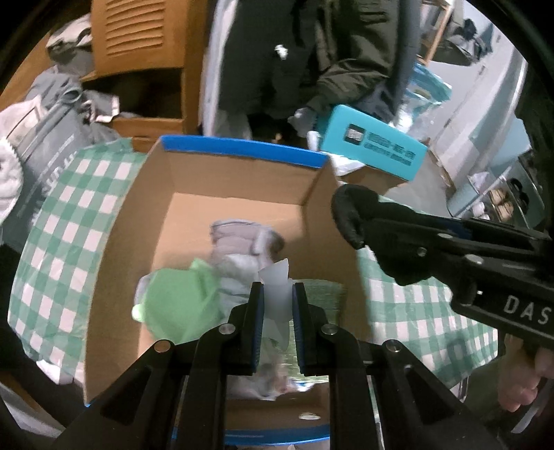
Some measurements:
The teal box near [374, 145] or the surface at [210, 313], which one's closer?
surface at [210, 313]

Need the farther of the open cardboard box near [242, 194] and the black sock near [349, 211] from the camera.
open cardboard box

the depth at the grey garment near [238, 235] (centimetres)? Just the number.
23.5

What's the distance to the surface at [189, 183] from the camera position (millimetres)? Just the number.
301

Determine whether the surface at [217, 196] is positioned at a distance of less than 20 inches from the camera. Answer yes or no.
yes

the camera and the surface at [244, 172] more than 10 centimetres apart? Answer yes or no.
yes

